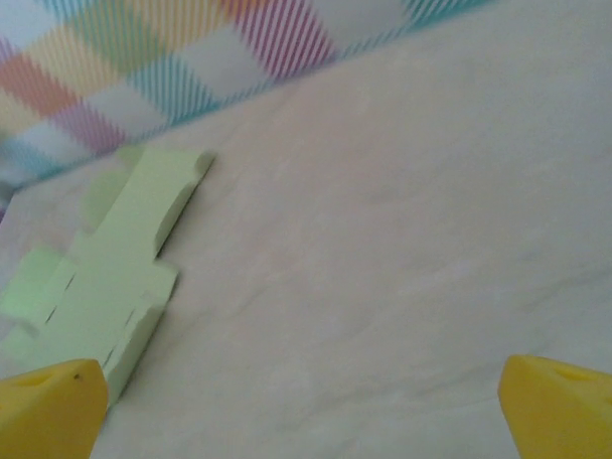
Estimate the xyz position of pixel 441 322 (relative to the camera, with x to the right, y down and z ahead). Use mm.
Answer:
(91, 63, 268)

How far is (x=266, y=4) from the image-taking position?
411 mm

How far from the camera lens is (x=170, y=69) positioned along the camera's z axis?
49.1 cm

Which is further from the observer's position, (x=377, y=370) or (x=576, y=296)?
(x=377, y=370)

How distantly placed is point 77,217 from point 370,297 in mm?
470

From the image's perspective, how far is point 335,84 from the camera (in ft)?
1.384

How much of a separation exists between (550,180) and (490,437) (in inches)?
6.75

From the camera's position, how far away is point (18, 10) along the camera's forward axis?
42.8 cm

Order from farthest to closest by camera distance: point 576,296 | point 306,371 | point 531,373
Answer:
point 306,371 → point 576,296 → point 531,373

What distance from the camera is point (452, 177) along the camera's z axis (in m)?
0.310

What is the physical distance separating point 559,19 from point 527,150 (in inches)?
5.04

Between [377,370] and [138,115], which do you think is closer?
[377,370]

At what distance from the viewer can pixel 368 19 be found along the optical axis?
0.420 m

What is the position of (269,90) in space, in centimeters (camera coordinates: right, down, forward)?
(-4.5, -17.0, 48.1)

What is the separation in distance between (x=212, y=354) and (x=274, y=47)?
343 millimetres

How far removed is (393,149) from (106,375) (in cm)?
33.6

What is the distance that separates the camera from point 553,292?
9.62 inches

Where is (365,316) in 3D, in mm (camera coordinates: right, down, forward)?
(44, 64, 294)

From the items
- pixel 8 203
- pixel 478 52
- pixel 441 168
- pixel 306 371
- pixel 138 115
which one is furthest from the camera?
pixel 8 203

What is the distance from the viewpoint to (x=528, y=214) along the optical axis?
0.271m

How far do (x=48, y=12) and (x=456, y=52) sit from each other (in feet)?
1.434

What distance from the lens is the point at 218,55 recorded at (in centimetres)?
47.0
